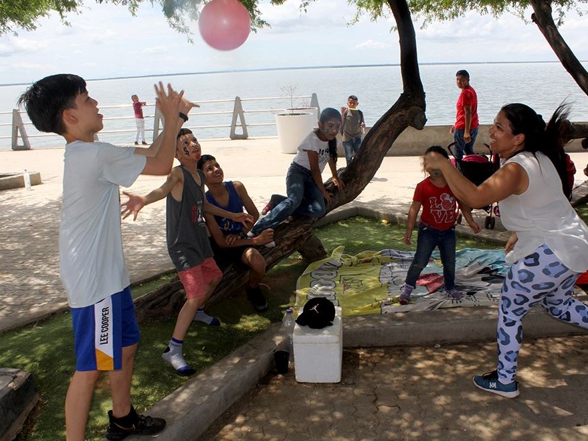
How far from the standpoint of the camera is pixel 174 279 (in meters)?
5.23

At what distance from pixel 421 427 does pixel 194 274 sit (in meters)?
1.95

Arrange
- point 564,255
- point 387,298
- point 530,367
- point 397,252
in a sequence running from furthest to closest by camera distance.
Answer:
point 397,252, point 387,298, point 530,367, point 564,255

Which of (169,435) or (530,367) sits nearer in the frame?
(169,435)

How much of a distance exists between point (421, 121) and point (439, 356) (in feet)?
9.10

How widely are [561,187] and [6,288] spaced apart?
5727 mm

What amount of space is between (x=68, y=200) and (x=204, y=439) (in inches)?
68.9

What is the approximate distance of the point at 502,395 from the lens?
12.5 feet

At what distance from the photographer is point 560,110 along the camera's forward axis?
3.73 m

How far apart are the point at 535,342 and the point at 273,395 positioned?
85.9 inches

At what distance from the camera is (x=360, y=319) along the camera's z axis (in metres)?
4.74

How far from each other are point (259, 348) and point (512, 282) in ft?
6.35

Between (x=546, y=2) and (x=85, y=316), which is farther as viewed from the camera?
(x=546, y=2)

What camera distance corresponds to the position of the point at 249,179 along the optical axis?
12.1m

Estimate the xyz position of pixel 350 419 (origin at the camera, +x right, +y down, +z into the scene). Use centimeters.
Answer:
(37, 130, 365)

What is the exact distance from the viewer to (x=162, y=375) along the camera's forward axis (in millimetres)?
4122

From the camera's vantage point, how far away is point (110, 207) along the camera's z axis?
2944 millimetres

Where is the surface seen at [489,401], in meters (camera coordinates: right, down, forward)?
(1.31, 1.21, 3.77)

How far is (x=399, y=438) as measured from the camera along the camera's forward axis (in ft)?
11.3

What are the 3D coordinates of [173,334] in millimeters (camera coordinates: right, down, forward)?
(-909, 858, 4227)

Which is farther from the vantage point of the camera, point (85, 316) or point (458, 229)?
point (458, 229)

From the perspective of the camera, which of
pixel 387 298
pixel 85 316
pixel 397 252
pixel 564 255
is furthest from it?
pixel 397 252

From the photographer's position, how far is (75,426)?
292 cm
